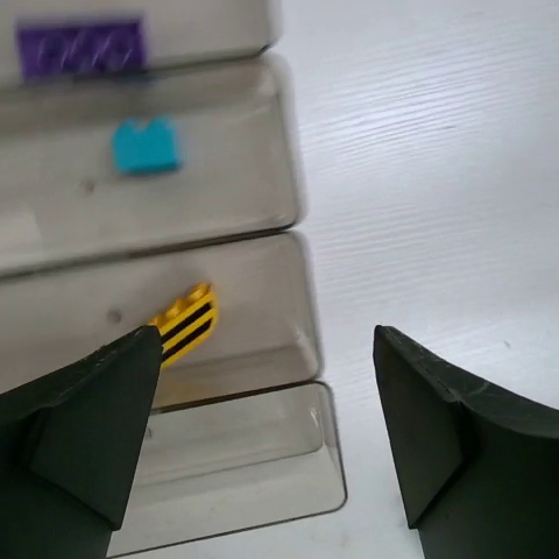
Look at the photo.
1. What's the spatial distance between the purple brick at [100, 46] and the teal block at [142, 148]? Answer in meters.
0.056 meters.
2. how big is the teal block lengthwise
Answer in meters.
0.032 meters.
3. In the real world, how wide is the teal block? Answer in meters.
0.023 meters.
